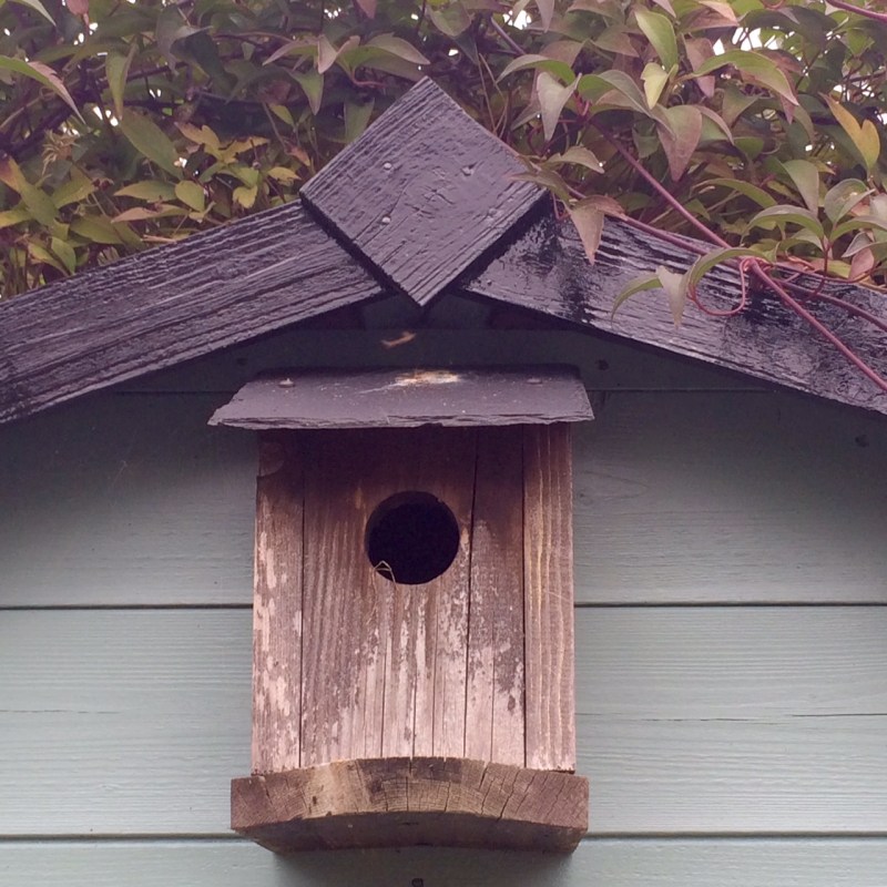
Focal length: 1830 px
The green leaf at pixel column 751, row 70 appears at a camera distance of 86.3 cm.
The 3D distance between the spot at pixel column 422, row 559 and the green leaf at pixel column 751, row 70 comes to 30.7 cm.
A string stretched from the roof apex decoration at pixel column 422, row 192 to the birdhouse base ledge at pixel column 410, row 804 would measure 27.9 cm.
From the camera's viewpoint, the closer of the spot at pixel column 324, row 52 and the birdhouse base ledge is the birdhouse base ledge.
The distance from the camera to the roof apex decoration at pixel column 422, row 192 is 84.2 cm.
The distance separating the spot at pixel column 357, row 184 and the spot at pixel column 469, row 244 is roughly 6.0 cm.
